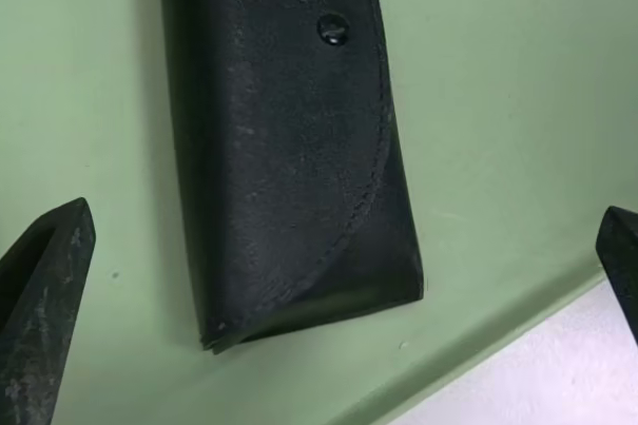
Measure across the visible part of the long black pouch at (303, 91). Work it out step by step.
Real size: about 6.5 cm
Edge pixels: (171, 110), (390, 80)
Size in the image = sqrt((390 - 171)^2 + (110 - 80)^2) = 221 px
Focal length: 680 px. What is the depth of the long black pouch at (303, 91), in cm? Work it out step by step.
Distance = focal length * real size / size in the image = 680 * 6.5 / 221 = 20.0 cm
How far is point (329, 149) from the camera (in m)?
0.194
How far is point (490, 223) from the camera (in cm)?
22.8
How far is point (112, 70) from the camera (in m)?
0.232
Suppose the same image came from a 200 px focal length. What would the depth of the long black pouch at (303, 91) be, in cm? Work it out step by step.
Distance = focal length * real size / size in the image = 200 * 6.5 / 221 = 5.9 cm
